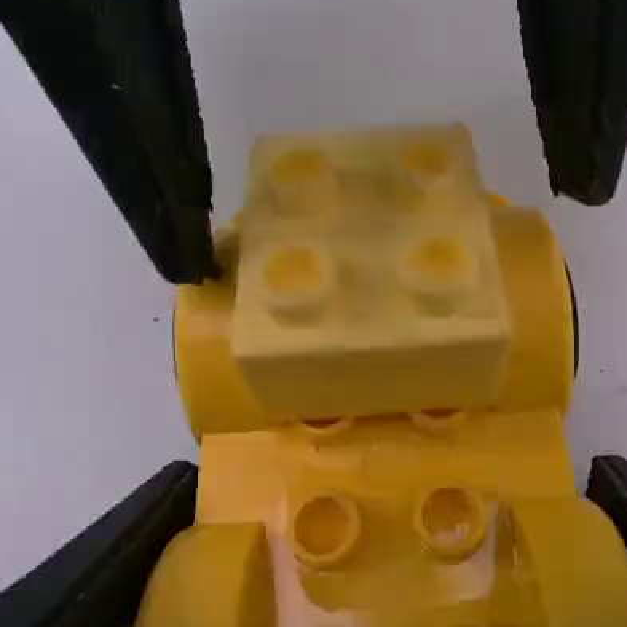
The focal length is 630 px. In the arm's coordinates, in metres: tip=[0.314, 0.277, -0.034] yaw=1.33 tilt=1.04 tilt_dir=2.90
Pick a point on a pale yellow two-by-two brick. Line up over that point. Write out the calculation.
Pale yellow two-by-two brick: pixel (372, 232)
Spot straight below the gripper: (402, 495)
Offset right in the picture ≈ -0.003 m
Offset up in the picture ≈ 0.026 m
Picture right, in the arm's axes = (cos(yaw), sin(yaw)) = (cos(1.33), sin(1.33)) = (0.238, 0.971)
Picture up, in the arm's axes = (-sin(yaw), cos(yaw)) = (-0.971, 0.238)
Move = offset right * picture right + offset up * picture up = -0.003 * (0.238, 0.971) + 0.026 * (-0.971, 0.238) = (-0.026, 0.003) m
Target = tip + move = (0.314, 0.277) + (-0.026, 0.003) = (0.288, 0.280) m
Distance to move = sqrt((-0.026)^2 + 0.003^2) = 0.026 m
Lined up before moving (within 0.02 m)? 0.026 >= 0.02, so no
